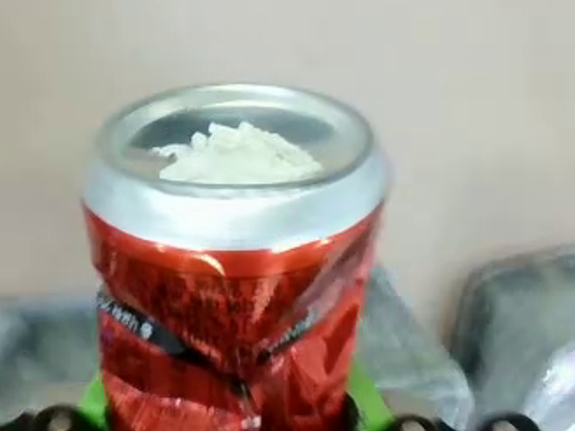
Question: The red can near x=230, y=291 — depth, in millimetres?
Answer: Approx. 95mm

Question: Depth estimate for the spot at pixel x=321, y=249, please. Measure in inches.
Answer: Approx. 3.8in

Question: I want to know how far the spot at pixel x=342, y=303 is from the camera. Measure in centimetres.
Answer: Approx. 10.8cm

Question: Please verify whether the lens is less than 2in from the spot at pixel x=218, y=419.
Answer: Nope

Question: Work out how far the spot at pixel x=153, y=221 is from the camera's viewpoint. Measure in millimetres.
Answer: Approx. 92mm

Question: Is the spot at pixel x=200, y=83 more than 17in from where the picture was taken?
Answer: Nope

